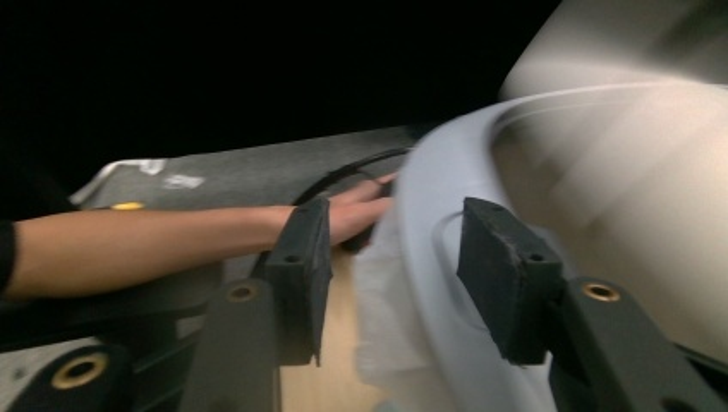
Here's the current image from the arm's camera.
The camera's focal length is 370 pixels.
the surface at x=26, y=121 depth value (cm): 122.2
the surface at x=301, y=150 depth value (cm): 160.1
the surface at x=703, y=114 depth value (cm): 19.0
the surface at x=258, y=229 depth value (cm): 36.2
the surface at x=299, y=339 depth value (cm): 7.5
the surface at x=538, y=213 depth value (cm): 21.8
